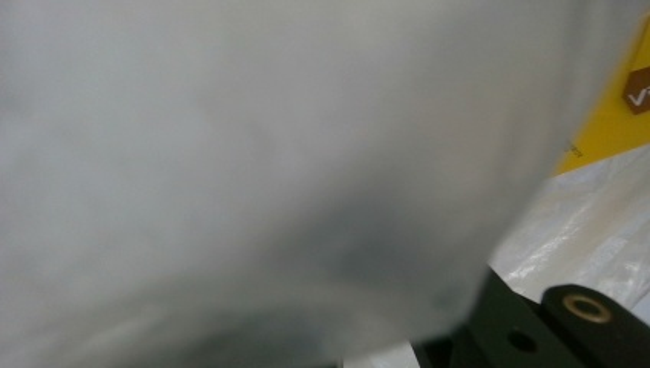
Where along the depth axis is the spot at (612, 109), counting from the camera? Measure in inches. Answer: Estimated at 4.3 inches.
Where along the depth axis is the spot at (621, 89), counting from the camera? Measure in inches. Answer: Estimated at 4.0 inches.
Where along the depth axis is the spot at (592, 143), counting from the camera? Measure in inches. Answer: Estimated at 4.4 inches.
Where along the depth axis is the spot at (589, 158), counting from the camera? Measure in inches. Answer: Estimated at 4.6 inches.
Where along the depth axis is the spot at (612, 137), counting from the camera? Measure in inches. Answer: Estimated at 4.7 inches.
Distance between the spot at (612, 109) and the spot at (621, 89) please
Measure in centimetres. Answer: ~1.0 centimetres
